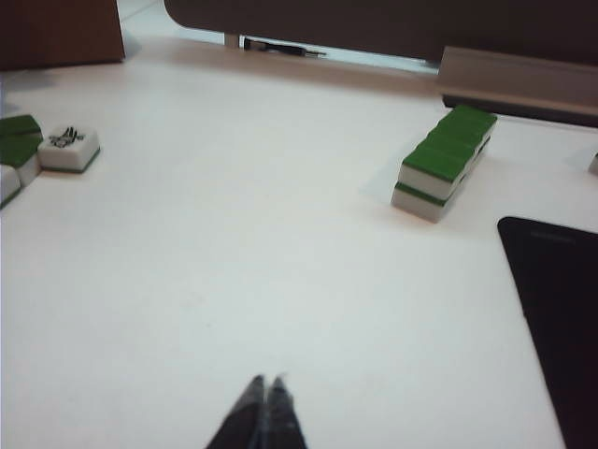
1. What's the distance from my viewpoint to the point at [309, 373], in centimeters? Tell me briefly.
From the lens, the point at [309, 373] is about 23.1 cm away.
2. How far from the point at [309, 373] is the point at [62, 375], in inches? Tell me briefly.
Measured point to point, the point at [62, 375] and the point at [309, 373] are 5.0 in apart.
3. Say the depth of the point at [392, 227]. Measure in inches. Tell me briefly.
Measured from the camera, the point at [392, 227] is 13.6 in away.
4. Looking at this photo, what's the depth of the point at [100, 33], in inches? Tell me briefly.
Looking through the camera, the point at [100, 33] is about 21.1 in away.
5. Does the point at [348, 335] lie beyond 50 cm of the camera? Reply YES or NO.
NO
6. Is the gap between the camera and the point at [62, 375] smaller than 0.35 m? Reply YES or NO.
YES
